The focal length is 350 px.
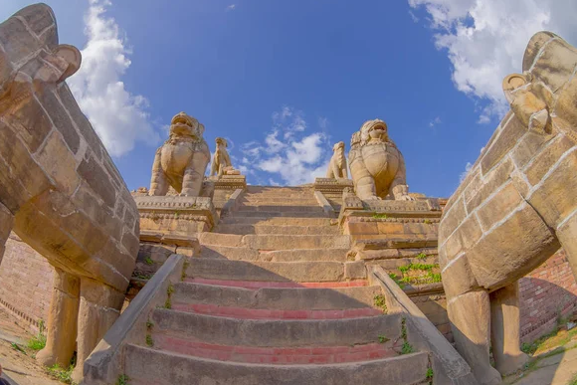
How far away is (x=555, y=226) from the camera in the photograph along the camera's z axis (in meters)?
2.41

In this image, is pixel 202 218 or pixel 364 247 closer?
pixel 364 247

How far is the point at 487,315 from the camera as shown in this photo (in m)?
3.21

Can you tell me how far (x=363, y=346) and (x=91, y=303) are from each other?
2.62 meters

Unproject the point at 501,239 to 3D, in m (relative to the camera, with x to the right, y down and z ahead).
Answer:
(1.72, 0.38, 2.82)

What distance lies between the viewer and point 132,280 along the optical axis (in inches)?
154

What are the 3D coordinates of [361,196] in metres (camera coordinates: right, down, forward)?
(1.38, 0.08, 6.55)

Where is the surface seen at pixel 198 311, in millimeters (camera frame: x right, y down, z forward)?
(-902, 1196, 3471)

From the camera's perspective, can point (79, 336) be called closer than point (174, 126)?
Yes

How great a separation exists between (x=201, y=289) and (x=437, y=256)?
3.04 meters

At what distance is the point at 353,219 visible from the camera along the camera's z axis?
535 cm

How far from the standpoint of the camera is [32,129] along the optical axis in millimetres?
2427

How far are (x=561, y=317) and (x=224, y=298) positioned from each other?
17.1 feet

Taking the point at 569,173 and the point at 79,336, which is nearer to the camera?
the point at 569,173

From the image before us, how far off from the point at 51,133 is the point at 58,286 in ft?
5.79

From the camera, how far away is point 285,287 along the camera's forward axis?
4.09 m

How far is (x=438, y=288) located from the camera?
4.12 m

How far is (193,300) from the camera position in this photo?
3.60 m

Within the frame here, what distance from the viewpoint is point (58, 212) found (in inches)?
108

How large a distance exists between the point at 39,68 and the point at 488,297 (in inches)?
167

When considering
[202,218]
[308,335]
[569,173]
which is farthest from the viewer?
[202,218]

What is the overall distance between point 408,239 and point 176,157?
433 centimetres

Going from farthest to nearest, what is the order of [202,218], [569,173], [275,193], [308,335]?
[275,193] > [202,218] > [308,335] > [569,173]
